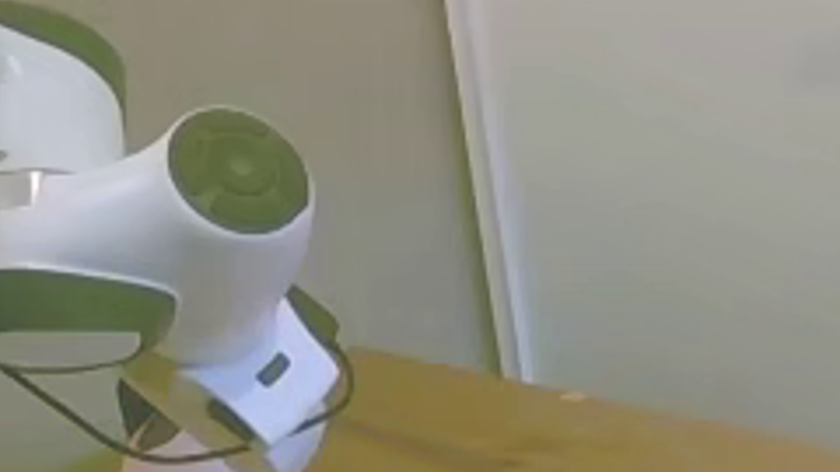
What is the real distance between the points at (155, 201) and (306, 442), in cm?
21.7
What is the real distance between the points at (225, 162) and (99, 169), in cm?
5.6
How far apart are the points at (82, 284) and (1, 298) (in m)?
0.03
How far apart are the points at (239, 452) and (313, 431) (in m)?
0.05
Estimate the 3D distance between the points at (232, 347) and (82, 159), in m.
0.13
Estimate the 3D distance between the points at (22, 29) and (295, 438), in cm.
26.6
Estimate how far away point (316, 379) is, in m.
0.76
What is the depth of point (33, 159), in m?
0.63
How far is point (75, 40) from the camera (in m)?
0.68
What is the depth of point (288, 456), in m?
0.77
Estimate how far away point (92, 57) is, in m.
0.69
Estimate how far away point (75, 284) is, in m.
0.62
